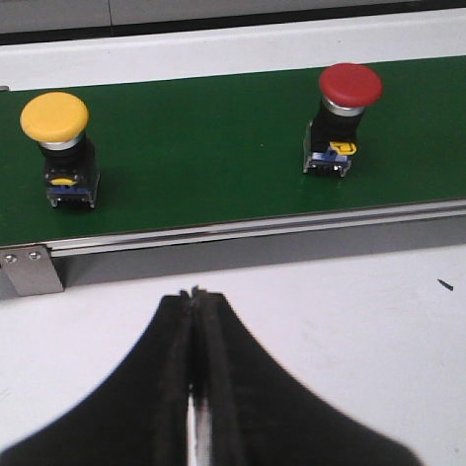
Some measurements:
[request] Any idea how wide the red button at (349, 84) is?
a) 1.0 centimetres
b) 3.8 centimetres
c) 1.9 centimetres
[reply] b)
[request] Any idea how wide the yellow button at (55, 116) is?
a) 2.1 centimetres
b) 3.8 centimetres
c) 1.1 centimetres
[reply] b)
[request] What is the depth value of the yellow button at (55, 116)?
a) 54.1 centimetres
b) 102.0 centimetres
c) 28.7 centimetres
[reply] c)
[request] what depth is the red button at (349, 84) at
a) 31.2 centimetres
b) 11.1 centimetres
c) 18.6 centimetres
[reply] a)
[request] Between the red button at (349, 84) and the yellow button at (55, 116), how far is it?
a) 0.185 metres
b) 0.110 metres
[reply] a)
